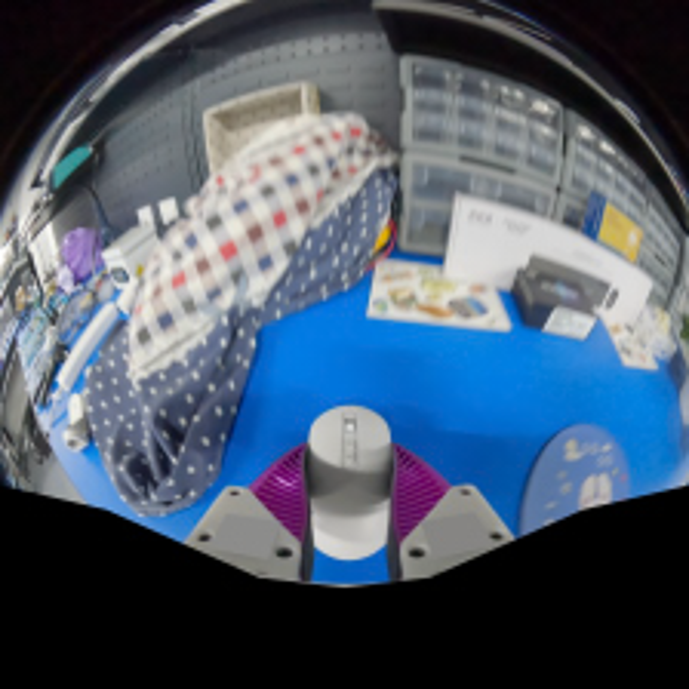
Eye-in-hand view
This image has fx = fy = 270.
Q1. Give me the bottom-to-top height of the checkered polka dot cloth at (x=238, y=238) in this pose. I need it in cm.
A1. Approximately 24.2 centimetres.

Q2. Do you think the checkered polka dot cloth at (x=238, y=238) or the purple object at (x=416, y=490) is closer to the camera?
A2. The purple object.

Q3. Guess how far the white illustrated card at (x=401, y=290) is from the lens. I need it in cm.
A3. Approximately 39.5 centimetres.

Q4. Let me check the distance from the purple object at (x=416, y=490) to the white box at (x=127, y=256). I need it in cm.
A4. Approximately 66.5 centimetres.

